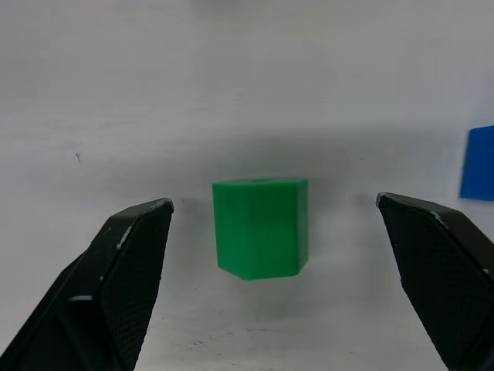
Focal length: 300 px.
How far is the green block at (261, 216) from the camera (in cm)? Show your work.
True size: about 2.9 cm
Opposite edges: (260, 179), (264, 278)
Size in pixels = sqrt((264 - 260)^2 + (278 - 179)^2) = 99 px
Distance = focal length * true size / size in pixels = 300 * 2.9 / 99 = 8.8 cm
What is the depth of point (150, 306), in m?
0.081
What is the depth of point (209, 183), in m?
0.111
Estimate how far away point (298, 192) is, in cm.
9.1
